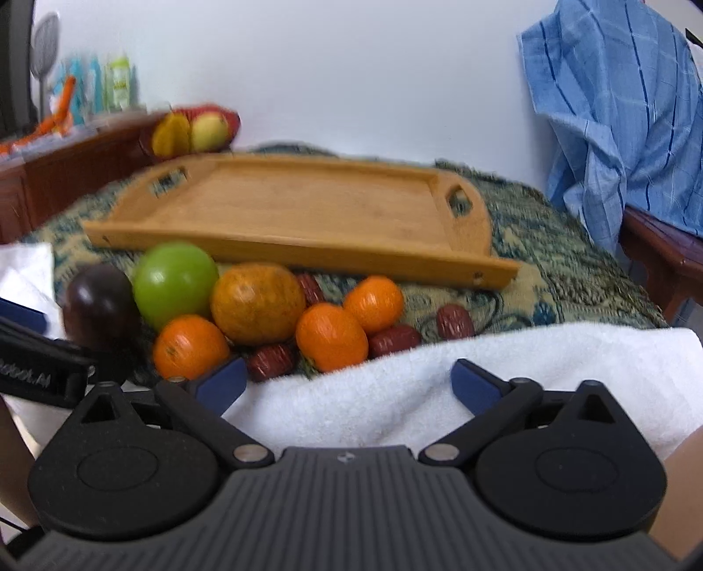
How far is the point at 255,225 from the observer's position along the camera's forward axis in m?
0.28

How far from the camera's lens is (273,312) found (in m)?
0.16

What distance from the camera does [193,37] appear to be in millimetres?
626

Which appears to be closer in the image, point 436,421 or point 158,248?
point 436,421

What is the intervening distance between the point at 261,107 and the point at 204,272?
71.1 cm

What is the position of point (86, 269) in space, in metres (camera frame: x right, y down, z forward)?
(-0.156, -0.007, 0.149)

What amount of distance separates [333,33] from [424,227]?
2.064 ft

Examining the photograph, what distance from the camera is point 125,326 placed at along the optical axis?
153mm

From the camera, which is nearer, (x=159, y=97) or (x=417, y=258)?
(x=417, y=258)

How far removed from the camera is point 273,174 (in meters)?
0.42

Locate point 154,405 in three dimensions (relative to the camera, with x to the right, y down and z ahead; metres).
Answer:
(-0.055, 0.035, 0.076)

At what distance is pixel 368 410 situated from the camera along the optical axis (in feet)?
0.44

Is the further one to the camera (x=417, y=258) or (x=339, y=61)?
(x=339, y=61)

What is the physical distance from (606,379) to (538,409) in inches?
5.25

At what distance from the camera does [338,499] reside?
0.148 feet

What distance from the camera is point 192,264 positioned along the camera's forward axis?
6.87 inches

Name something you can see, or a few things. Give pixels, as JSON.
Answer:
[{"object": "blue shirt", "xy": [624, 110]}]

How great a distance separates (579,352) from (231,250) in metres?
0.25
